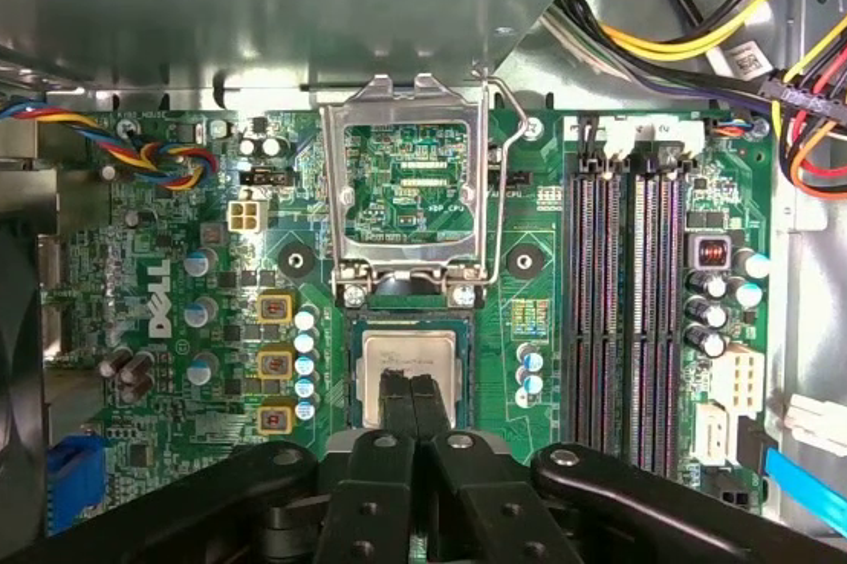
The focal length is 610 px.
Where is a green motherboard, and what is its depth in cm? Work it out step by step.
Location: (259, 358)
Endpoints: (68, 313), (682, 313)
Size in pixels = 682 - 68 = 614 px
Actual size ≈ 20.2 cm
Distance from the camera = focal length × actual size / size in pixels = 610 × 20.2 / 614 = 20.1 cm
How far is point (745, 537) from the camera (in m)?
0.082
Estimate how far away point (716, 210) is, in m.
0.196
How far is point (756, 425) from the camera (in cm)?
18.6
